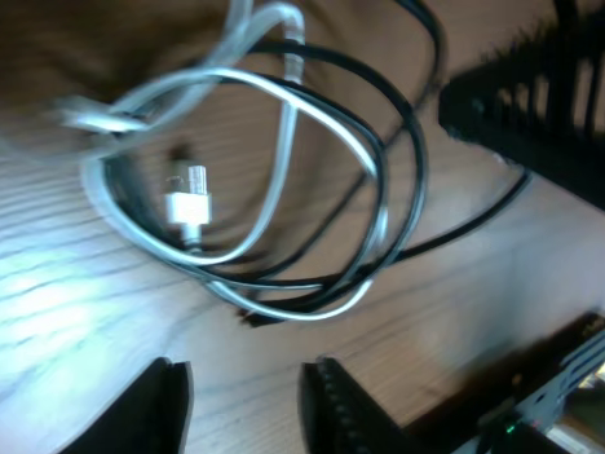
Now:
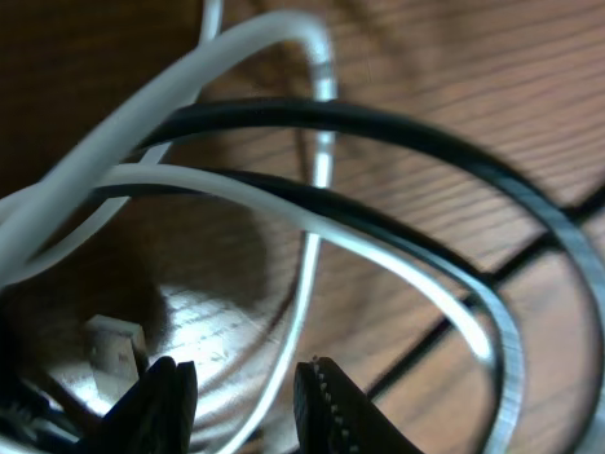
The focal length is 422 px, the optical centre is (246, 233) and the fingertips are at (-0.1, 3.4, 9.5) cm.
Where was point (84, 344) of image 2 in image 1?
[172, 174]
